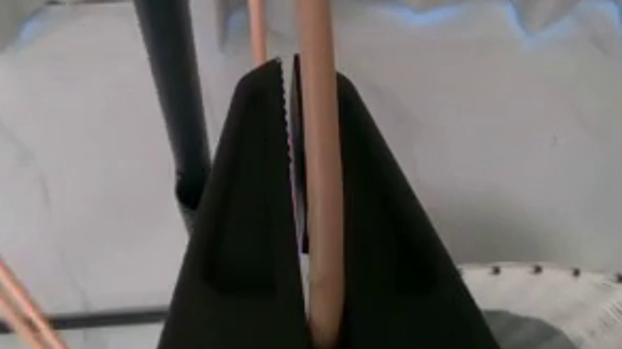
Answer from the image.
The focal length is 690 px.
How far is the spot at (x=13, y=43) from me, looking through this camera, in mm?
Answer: 1239
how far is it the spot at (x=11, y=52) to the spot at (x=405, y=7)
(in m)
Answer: 0.760
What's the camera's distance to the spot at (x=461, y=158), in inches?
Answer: 48.7
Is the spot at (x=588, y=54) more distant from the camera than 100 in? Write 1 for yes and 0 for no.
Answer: 0
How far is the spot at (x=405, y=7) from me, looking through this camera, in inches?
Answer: 52.7
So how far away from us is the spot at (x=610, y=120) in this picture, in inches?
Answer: 50.8
